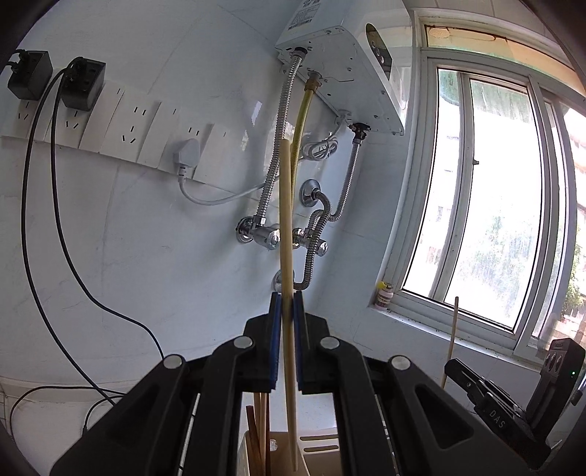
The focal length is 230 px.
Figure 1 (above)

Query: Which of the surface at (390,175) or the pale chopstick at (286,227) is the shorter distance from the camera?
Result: the pale chopstick at (286,227)
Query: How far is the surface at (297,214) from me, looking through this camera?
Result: roughly 19.3 inches
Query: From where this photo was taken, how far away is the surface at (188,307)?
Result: roughly 13.8 inches
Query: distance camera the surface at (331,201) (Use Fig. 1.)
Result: roughly 22.7 inches
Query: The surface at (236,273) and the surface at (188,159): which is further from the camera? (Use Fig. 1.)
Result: the surface at (236,273)
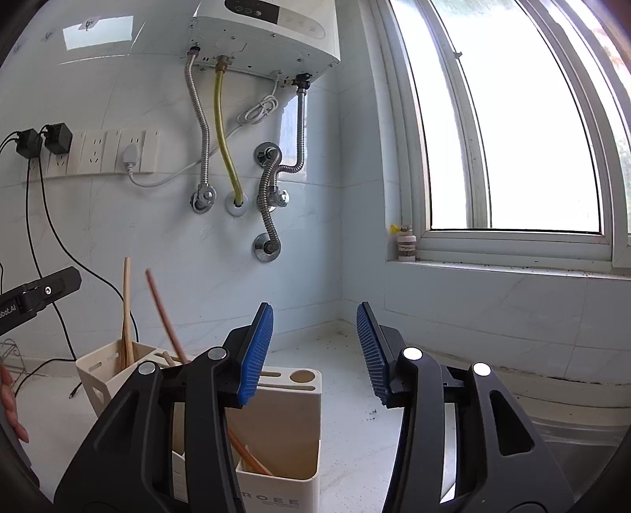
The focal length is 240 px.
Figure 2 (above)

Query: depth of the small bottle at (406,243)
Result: roughly 20.4 inches
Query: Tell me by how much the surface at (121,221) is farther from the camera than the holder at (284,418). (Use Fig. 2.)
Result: roughly 8.0 inches
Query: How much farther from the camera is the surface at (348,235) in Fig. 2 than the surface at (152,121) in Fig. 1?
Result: 16.6 inches
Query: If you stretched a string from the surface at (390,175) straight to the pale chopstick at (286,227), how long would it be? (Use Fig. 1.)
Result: roughly 23.1 inches
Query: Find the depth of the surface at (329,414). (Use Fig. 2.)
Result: roughly 12.3 inches
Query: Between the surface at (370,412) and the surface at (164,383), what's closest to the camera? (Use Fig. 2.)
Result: the surface at (164,383)
